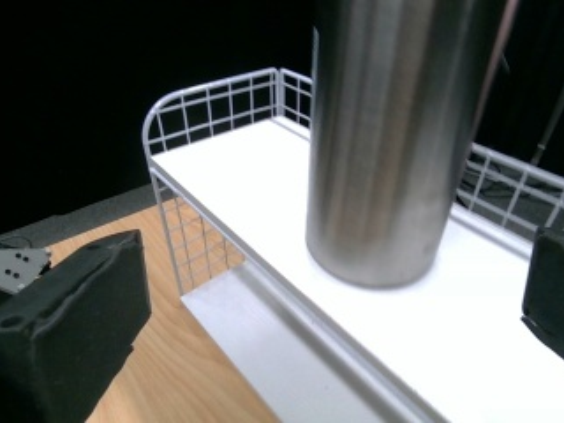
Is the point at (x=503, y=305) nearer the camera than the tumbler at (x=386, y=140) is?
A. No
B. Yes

A. No

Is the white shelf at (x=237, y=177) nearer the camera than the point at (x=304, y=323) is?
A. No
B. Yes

B. Yes

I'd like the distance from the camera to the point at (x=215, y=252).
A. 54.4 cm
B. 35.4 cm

A. 54.4 cm

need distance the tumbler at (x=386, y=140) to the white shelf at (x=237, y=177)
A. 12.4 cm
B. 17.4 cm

B. 17.4 cm

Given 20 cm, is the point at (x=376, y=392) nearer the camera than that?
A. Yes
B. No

B. No

